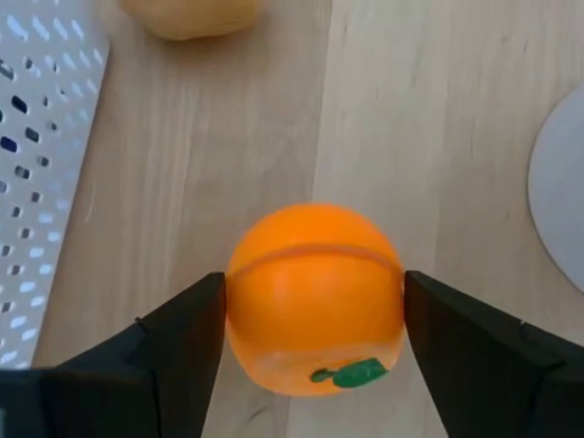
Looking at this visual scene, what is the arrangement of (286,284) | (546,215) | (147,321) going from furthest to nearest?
(546,215) > (286,284) > (147,321)

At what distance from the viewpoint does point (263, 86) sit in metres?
0.150

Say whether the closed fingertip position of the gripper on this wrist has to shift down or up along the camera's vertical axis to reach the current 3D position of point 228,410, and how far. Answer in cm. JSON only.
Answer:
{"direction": "down", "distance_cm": 4.9}

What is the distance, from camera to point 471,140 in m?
0.150

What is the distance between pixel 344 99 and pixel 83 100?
9.4cm

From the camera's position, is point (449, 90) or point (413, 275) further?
point (449, 90)

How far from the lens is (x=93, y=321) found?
13.8 centimetres

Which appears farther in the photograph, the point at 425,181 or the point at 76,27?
the point at 425,181

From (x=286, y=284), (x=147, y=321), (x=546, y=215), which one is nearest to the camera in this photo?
(x=147, y=321)

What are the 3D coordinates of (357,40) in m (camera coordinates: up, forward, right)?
(0.069, 0.153, 0.025)

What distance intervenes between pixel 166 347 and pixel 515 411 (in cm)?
5.7

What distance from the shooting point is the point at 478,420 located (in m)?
0.073

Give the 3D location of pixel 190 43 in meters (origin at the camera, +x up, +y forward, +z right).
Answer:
(0.069, 0.151, -0.040)

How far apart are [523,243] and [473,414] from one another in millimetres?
92

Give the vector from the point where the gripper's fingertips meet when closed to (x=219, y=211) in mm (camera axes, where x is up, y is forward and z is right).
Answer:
(22, 35, -33)

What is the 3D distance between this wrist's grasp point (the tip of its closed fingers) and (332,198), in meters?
0.045

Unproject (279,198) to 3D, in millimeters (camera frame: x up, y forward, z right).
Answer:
(7, 145, -5)

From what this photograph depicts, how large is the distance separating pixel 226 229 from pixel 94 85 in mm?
70

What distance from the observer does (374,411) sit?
0.137 m

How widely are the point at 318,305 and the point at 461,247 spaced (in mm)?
74

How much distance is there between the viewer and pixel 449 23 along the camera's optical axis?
0.155 m

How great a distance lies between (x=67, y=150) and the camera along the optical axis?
0.125 meters

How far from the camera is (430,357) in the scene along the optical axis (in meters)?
0.090

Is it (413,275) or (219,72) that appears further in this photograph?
(219,72)

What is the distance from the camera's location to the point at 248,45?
15.2 cm

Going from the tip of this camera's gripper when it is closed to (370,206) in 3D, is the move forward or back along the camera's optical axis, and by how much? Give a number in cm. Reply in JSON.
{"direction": "forward", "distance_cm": 3.6}

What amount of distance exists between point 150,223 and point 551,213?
0.145 meters
